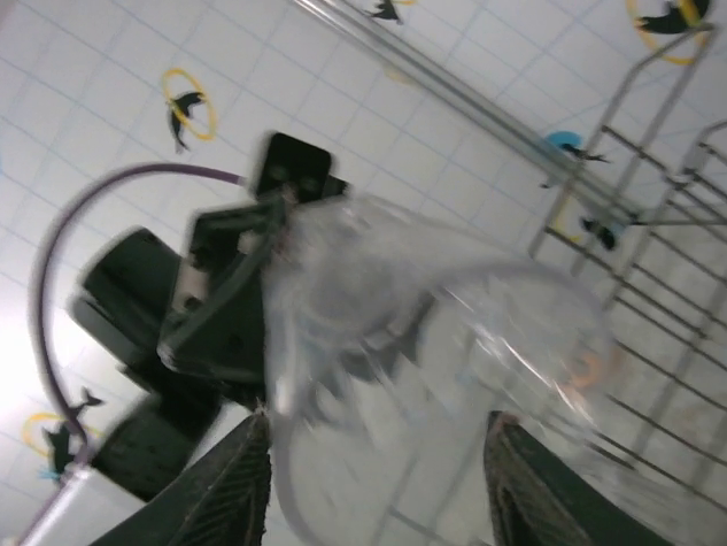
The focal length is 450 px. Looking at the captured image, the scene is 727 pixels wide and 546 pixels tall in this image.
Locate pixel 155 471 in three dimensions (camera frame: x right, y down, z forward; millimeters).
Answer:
(-125, 120, 269)

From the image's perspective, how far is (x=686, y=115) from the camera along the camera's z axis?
1.480ft

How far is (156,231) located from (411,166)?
40.8 centimetres

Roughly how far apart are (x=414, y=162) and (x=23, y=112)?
23.09 inches

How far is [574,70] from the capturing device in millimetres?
490

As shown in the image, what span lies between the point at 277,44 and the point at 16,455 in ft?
2.515

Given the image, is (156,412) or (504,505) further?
(156,412)

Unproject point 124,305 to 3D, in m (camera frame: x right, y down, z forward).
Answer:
(-0.136, 0.018, 0.256)

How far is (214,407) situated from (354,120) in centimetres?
52.4

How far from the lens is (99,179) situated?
0.678m

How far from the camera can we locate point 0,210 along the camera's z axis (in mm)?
674

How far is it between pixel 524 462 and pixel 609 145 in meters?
0.637

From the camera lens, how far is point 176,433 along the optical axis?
26.7cm

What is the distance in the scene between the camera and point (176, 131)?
0.678 metres

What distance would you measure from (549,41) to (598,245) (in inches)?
15.16

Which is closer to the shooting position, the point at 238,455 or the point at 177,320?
the point at 238,455

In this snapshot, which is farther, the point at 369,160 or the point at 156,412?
the point at 369,160

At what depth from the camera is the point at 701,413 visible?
40.5cm

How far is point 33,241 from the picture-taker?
2.238ft

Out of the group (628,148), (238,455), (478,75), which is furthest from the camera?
(478,75)

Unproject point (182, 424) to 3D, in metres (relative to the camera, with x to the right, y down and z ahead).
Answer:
(-0.109, 0.091, 0.270)

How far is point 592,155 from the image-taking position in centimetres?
64.0

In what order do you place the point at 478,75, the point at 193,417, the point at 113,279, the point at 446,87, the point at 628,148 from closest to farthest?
the point at 113,279 → the point at 193,417 → the point at 628,148 → the point at 478,75 → the point at 446,87
